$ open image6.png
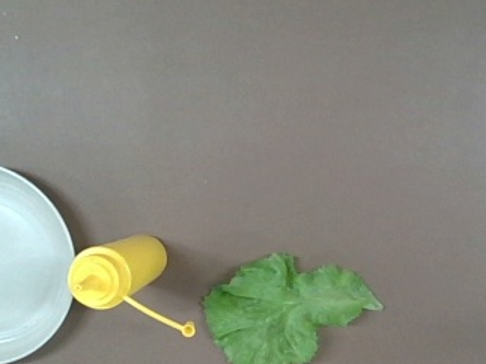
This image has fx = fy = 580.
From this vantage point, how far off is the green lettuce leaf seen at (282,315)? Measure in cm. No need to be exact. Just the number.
56
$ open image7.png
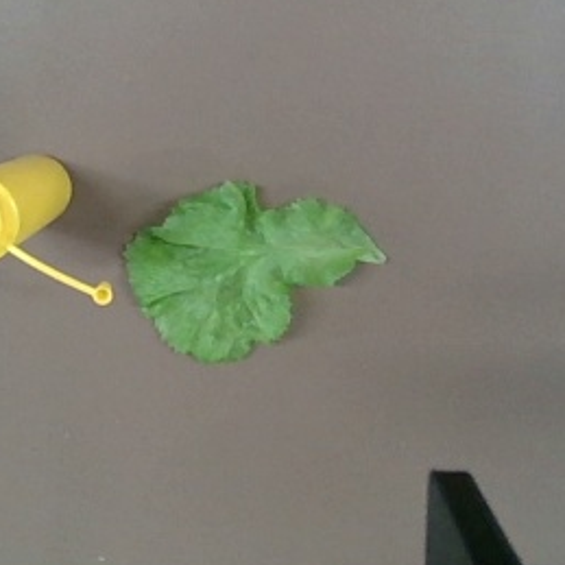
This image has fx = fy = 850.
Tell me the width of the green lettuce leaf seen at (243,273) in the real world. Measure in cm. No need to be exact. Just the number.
14
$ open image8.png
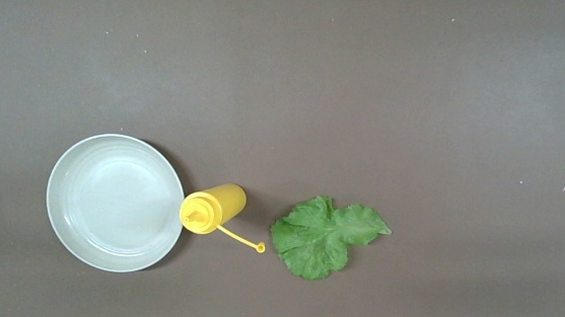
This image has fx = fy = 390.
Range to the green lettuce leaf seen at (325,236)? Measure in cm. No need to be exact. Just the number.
56
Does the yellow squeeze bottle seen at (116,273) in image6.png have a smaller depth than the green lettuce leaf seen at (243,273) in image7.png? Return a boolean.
true
